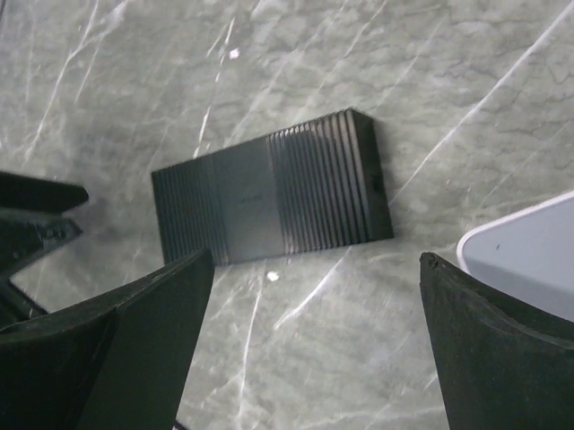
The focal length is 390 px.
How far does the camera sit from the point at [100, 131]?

About 32.2 cm from the camera.

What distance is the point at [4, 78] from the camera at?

I'd estimate 39.4 cm.

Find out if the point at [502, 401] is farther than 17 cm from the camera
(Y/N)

N

